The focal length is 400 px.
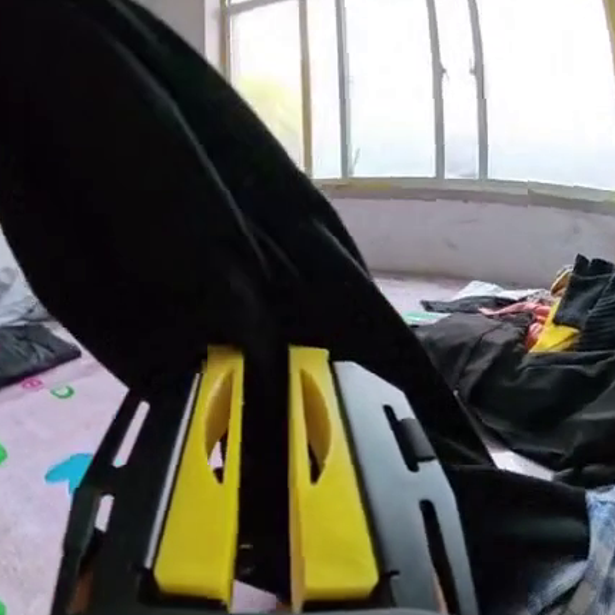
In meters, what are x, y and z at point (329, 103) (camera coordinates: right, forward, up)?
(0.167, 2.393, 1.291)

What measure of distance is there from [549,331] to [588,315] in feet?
0.27

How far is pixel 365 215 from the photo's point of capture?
7.323 ft

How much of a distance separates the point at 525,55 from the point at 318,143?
1380 mm

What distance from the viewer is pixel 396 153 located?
2312mm

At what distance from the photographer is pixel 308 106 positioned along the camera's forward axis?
2.44m

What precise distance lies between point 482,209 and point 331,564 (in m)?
2.19

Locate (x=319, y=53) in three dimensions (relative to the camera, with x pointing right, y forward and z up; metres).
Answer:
(0.120, 2.335, 1.640)

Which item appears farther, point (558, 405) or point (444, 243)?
point (444, 243)

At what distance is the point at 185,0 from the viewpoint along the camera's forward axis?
2.36 meters

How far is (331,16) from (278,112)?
741mm

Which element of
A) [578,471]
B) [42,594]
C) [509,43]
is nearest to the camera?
[42,594]

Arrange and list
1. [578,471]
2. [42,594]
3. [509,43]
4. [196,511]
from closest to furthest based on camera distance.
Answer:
[196,511] → [42,594] → [578,471] → [509,43]

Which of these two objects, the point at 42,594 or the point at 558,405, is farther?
the point at 558,405

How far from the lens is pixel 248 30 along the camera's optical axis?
97.40 inches

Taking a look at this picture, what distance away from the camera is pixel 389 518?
2.63 inches

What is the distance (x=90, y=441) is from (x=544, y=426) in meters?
0.65

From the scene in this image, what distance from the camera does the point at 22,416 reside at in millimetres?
504

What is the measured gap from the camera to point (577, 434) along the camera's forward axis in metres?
0.45

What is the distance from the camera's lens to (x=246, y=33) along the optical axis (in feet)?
8.15

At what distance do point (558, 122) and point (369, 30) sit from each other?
48.48 inches

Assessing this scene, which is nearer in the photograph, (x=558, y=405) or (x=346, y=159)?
(x=558, y=405)

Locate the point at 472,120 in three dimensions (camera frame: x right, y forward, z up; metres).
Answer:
(0.960, 2.091, 1.062)
